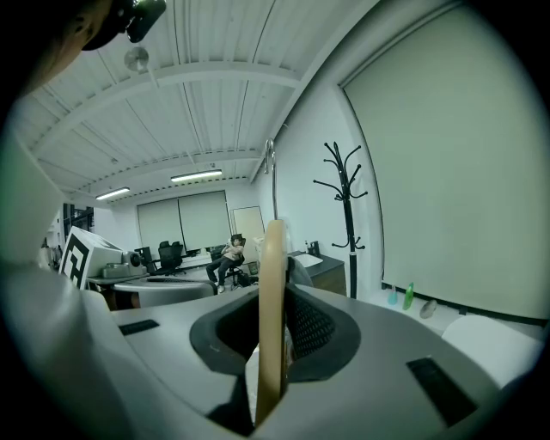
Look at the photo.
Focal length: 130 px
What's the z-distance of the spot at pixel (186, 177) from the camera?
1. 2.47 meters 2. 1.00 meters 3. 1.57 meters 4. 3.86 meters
1
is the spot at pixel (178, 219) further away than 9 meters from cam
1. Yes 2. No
2
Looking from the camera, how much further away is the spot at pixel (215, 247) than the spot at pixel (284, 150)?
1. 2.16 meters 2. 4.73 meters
1
